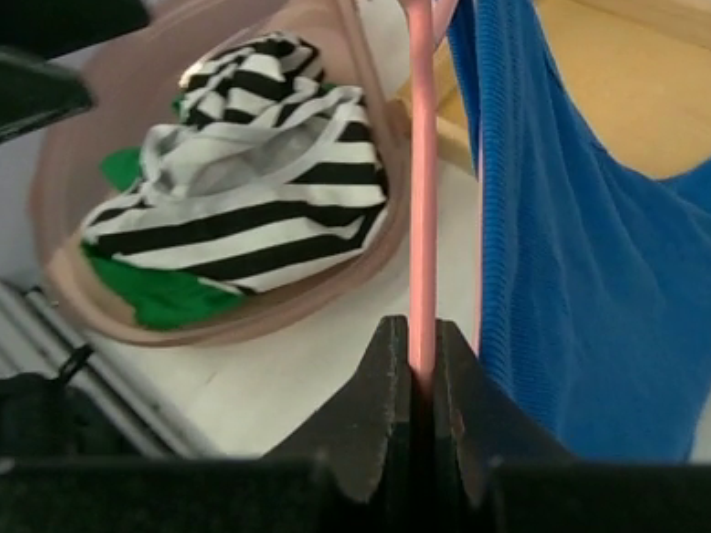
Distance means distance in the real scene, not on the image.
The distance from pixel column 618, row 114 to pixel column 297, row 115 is twenty-nine centimetres.
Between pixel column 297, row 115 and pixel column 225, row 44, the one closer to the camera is pixel column 297, row 115.
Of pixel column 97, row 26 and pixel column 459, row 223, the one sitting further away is pixel column 459, row 223.
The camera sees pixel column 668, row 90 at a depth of sixty-two centimetres.
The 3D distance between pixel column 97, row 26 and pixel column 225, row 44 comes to fifty-two centimetres.
